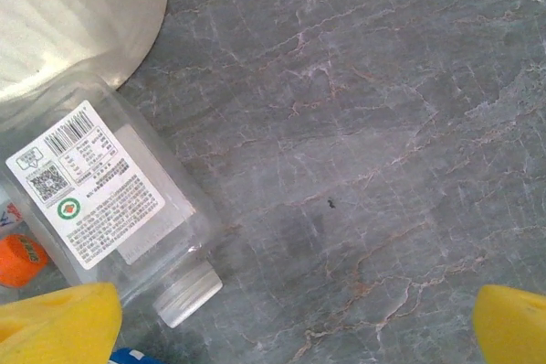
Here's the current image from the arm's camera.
Question: I want to know how far the orange cap is from the camera.
Answer: About 21.9cm.

Question: I want to know how far the bottle seen at (102, 192) is from the camera.
Answer: About 21.0cm.

Question: Where does the orange cap sit, left or right, with respect to the gripper?
Answer: Left.

Question: Relative to my fingertips, how far to the side is the bottle seen at (102, 192)?
Answer: 11.5cm to the left.

